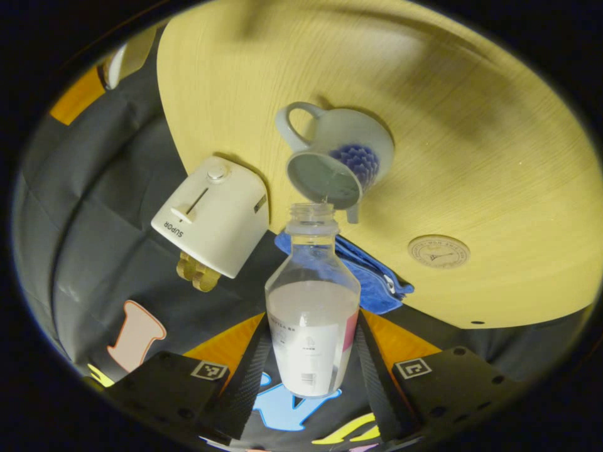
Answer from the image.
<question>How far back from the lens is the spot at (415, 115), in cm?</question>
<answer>12</answer>
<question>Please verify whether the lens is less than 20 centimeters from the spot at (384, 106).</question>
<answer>Yes.</answer>
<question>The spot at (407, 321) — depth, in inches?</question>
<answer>20</answer>
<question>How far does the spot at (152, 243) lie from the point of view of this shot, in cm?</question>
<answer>39</answer>
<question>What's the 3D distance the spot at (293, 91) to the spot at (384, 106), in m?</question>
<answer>0.09</answer>
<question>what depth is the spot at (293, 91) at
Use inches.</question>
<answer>6</answer>
